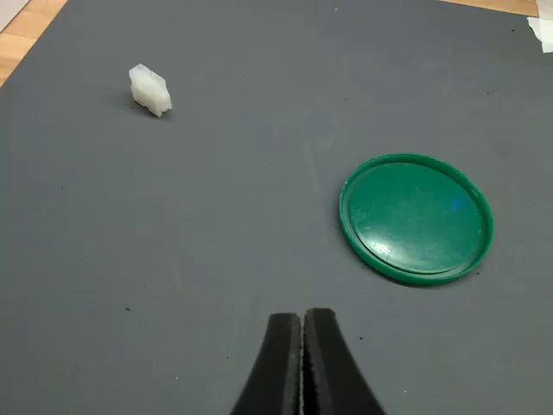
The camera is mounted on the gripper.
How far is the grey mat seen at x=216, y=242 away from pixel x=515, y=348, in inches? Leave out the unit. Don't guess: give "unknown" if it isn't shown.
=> 6.3
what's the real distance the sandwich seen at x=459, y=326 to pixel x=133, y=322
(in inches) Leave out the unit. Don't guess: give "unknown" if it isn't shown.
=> unknown
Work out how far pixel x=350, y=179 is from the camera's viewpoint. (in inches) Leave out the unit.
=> 12.0
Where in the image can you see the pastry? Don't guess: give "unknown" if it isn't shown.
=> unknown
